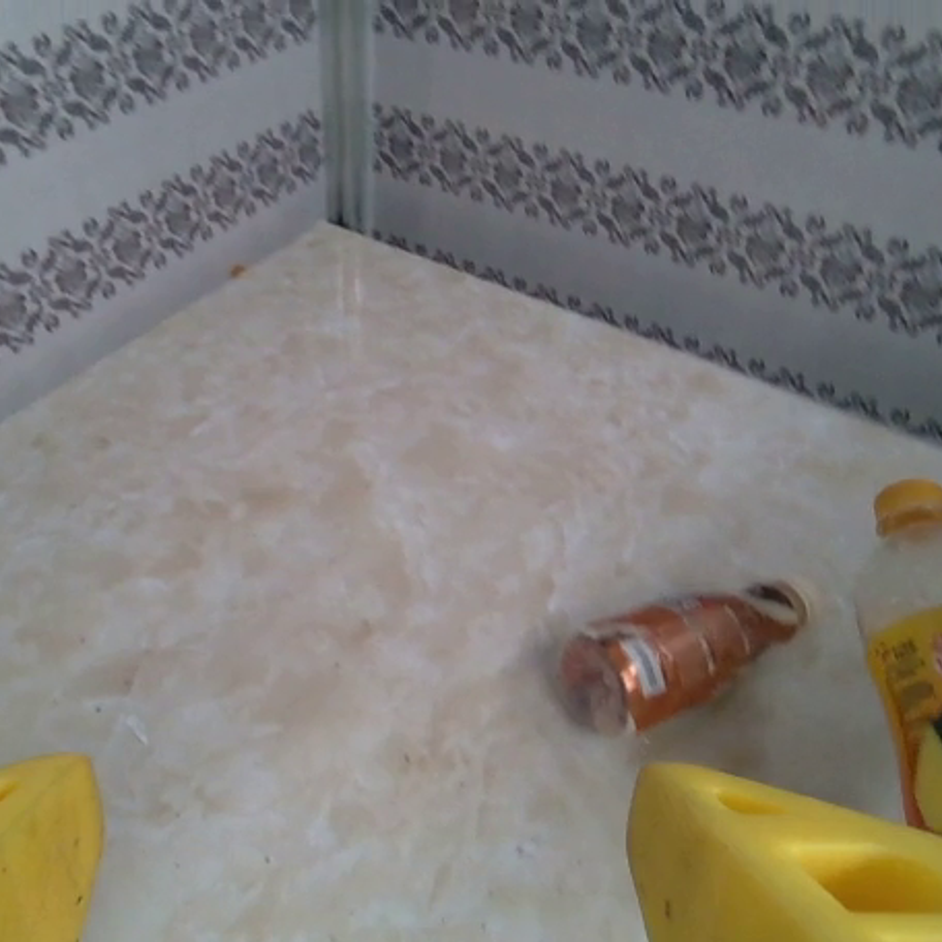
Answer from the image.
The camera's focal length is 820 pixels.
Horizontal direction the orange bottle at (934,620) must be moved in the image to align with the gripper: left.
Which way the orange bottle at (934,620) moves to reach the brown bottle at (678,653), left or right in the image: left.
